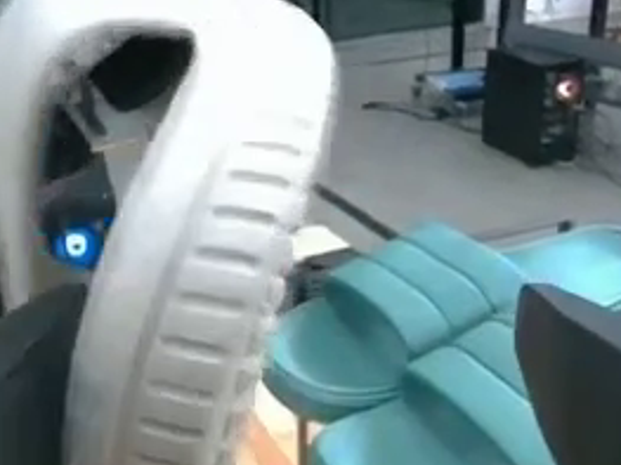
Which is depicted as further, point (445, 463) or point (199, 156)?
point (445, 463)

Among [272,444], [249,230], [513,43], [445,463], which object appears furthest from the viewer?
[513,43]

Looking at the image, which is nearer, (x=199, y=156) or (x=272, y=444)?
(x=199, y=156)

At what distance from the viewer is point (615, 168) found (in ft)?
11.455

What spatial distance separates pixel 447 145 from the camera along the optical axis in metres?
3.923

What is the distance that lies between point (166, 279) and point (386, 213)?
3.094 m

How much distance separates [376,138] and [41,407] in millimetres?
4057

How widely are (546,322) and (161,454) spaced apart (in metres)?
0.051

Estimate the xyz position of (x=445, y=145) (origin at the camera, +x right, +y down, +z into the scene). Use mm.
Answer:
(673, -447, 3925)

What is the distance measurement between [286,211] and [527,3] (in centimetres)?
423.5

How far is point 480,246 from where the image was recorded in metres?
0.413

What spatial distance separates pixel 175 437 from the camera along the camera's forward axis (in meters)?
0.092

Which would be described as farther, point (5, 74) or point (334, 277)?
point (334, 277)

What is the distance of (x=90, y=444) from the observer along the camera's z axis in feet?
0.305

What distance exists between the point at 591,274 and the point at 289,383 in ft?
0.627

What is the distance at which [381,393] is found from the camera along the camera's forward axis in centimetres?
35.9

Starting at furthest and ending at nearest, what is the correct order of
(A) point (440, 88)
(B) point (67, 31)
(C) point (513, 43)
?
(A) point (440, 88)
(C) point (513, 43)
(B) point (67, 31)

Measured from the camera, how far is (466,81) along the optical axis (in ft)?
14.284

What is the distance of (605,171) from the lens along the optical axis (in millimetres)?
3509

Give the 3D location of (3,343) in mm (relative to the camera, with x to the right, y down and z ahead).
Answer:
(-34, 12, 84)

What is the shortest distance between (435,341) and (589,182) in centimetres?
328.3

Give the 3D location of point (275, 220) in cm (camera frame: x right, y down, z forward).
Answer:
(-0.4, -0.1, 9.0)

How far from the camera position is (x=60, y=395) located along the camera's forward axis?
0.301 feet
